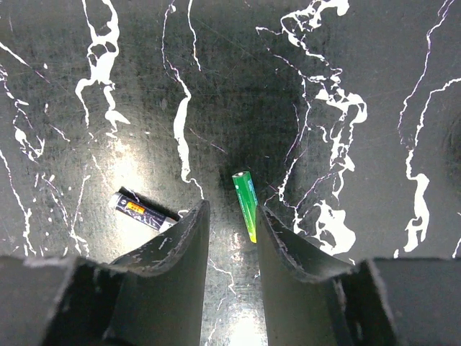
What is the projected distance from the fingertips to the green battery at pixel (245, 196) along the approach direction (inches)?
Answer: 0.5in
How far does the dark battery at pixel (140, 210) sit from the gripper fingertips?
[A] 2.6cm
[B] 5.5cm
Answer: [B]
